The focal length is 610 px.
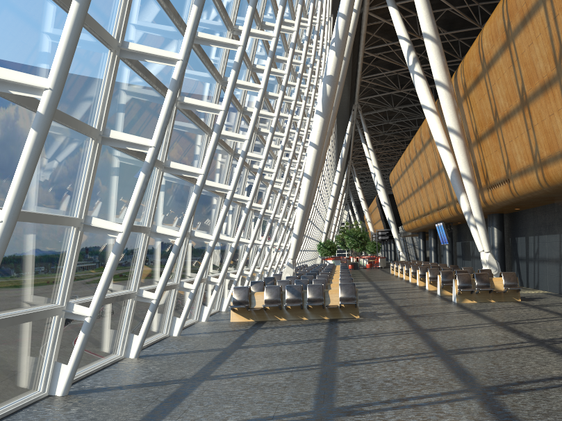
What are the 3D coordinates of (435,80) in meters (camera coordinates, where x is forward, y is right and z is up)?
(21.72, 5.45, 4.58)

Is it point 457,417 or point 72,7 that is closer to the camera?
point 72,7

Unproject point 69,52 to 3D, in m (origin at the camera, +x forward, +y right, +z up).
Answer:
(5.05, -1.68, 1.25)

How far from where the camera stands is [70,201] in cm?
750

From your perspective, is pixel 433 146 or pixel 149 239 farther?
pixel 433 146

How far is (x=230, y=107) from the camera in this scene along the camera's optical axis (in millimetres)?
14924

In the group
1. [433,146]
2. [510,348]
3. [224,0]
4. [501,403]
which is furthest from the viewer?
[433,146]

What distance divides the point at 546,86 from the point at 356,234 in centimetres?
4122

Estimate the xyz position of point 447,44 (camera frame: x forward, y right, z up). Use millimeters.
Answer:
(48826, 13149, 13037)

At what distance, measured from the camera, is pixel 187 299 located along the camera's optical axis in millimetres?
13034

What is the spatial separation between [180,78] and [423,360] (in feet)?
17.3

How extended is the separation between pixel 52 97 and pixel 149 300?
590 centimetres

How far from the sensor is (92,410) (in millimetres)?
6821

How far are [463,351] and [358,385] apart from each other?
2.89m

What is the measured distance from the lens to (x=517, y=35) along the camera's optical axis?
15.0 meters

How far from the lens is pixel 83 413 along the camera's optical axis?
6.68 metres

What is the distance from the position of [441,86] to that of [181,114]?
42.9 ft

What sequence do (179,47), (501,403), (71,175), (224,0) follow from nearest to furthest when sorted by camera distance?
(501,403) → (71,175) → (179,47) → (224,0)

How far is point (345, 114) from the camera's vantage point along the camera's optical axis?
184 ft

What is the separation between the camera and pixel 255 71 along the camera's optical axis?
631 inches

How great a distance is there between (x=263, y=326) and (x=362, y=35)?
27.0 meters

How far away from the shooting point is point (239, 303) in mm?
15410

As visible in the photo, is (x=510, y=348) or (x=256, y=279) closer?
(x=510, y=348)
